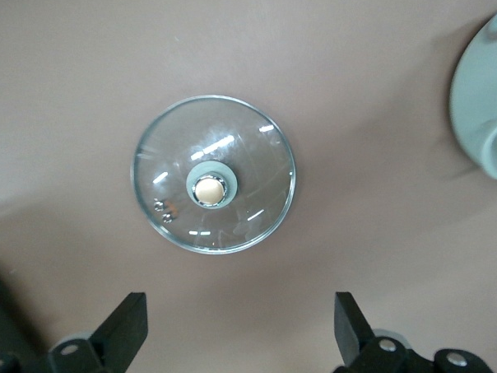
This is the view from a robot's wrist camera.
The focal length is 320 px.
Q1. How far off are the gripper fingertips from the lid seen at (x=213, y=173)?
A1. 28.9 centimeters

